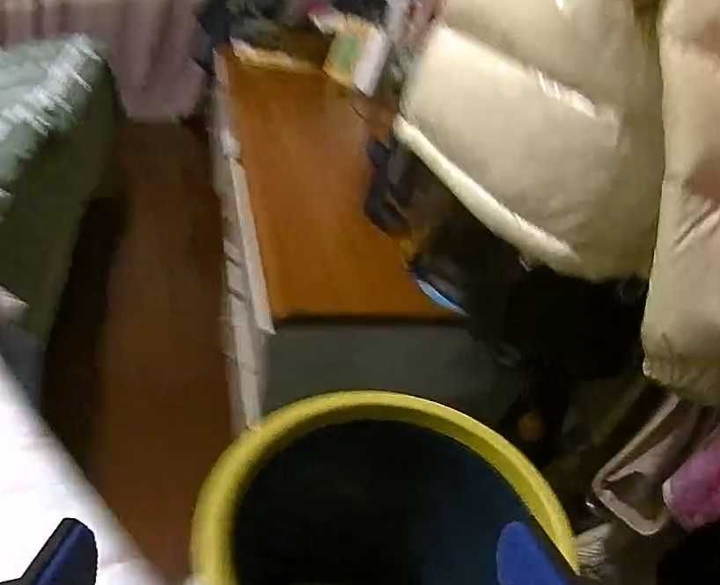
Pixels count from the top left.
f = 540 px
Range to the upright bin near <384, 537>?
0.436 m
